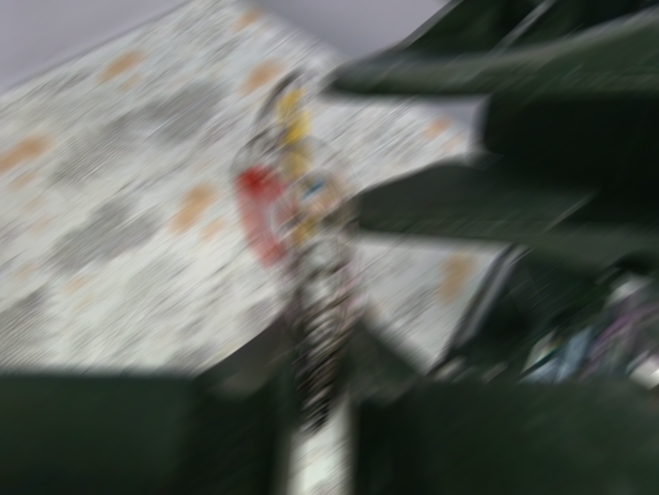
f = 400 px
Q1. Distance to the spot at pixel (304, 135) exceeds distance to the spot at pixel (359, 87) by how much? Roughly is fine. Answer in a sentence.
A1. It's 53 centimetres deeper.

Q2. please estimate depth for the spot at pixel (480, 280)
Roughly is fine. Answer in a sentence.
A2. It's roughly 53 centimetres from the lens.

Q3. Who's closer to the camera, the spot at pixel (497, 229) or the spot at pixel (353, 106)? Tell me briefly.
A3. The spot at pixel (497, 229), it seems.

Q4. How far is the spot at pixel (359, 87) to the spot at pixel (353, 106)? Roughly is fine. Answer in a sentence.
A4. They're about 62 centimetres apart.

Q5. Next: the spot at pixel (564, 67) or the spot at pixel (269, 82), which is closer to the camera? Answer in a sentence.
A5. The spot at pixel (564, 67) is closest.

